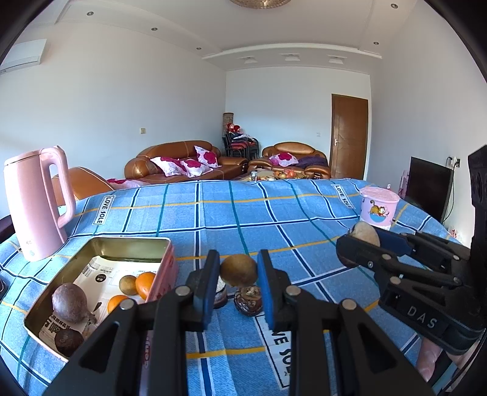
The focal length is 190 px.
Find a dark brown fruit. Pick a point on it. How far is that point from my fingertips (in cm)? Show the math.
Where the fingertips would meet: pixel (237, 256), depth ≈ 13.1 cm
Dark brown fruit: pixel (237, 268), depth ≈ 11.7 cm
Ahead = object depth − fingertip depth = 11.7 − 13.1 = -1.4 cm
Right of the fingertips ≈ 0.0 cm
Down from the fingertips ≈ 0.5 cm
Straight-line distance = √(ahead² + right² + down²) = √((-1.4)² + 0.0² + 0.5²) = 1.5 cm
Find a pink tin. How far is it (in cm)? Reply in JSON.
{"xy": [379, 202], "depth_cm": 31.1}
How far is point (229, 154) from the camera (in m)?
4.022
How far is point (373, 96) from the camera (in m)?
2.728
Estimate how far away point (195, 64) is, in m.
2.929
